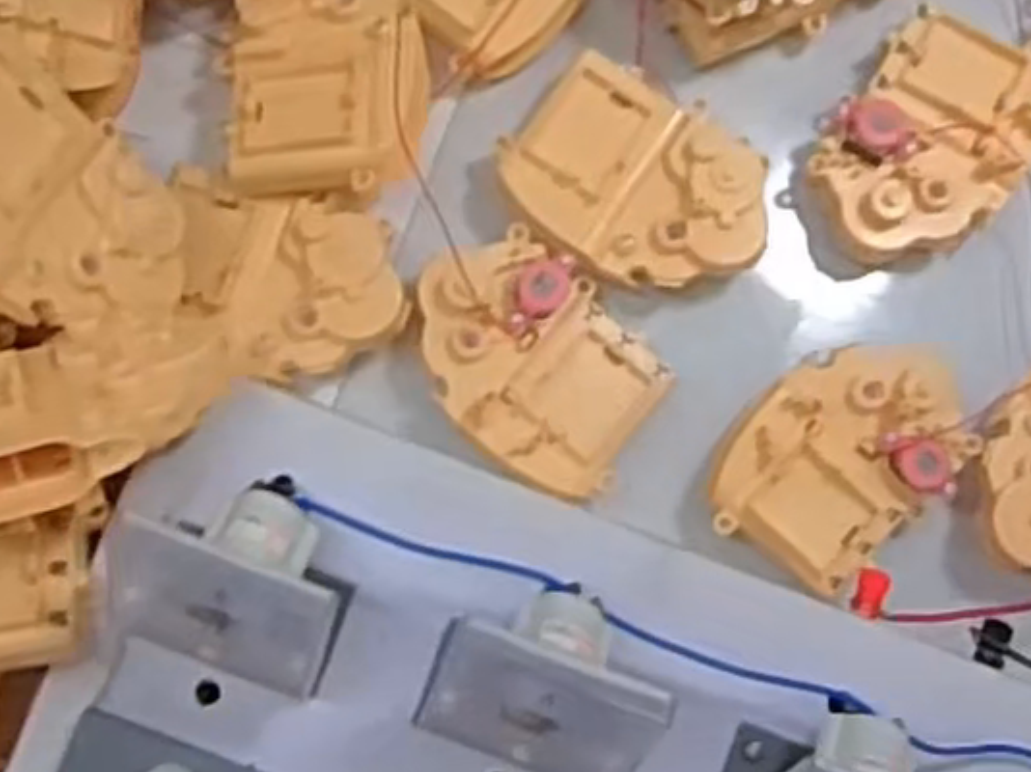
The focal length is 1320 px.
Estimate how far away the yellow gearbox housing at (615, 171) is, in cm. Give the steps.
Opposite edges: (528, 115), (756, 263)
Physical size: about 10.2 cm
Size in pixels = sqrt((756 - 528)^2 + (263 - 115)^2) = 272 px
Depth = focal length * physical size / size in pixels = 1320 * 10.2 / 272 = 49.5 cm
